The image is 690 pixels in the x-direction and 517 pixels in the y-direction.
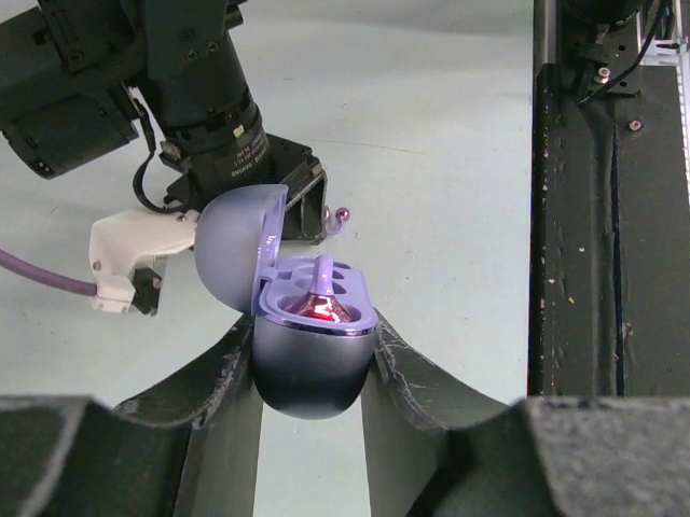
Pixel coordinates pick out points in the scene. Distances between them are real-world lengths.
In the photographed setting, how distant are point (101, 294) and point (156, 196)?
188mm

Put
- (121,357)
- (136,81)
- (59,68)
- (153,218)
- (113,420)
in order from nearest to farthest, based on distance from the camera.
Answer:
(113,420)
(59,68)
(136,81)
(153,218)
(121,357)

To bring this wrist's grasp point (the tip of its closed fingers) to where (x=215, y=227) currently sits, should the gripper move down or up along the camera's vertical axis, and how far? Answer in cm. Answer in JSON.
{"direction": "up", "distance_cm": 2.6}

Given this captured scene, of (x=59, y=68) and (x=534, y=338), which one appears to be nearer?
(x=59, y=68)

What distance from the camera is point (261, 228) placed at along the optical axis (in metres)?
0.107

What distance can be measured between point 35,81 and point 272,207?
0.150 m

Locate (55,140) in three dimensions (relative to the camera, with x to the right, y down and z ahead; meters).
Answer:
(-0.140, -0.057, 0.216)

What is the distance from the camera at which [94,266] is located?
0.887ft

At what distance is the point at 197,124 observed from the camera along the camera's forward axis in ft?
0.810

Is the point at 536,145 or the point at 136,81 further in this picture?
the point at 536,145

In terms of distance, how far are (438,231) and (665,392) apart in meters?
0.208

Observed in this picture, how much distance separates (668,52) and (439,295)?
327 mm

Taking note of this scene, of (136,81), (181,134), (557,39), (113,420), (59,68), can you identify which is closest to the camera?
(113,420)

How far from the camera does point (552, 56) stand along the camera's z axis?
0.451 m

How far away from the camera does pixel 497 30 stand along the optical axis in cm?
46.6

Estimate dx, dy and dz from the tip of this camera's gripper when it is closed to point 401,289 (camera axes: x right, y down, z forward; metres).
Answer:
(0.055, 0.006, 0.237)

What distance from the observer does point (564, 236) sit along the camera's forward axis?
39.6 centimetres

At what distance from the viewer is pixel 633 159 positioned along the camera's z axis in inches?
16.31

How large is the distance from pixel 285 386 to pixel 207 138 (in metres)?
0.189

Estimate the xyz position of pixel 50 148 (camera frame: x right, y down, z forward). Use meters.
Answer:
(-0.144, -0.054, 0.217)

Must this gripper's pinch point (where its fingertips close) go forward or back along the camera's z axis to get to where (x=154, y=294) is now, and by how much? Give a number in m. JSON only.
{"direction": "forward", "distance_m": 0.118}

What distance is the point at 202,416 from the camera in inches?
2.65

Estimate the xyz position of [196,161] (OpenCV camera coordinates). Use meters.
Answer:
(-0.086, -0.056, 0.264)

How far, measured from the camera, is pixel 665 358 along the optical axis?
364 millimetres

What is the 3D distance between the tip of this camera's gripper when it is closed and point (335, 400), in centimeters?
4.6

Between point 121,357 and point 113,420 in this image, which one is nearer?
point 113,420

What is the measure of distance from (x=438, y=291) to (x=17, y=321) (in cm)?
35.7
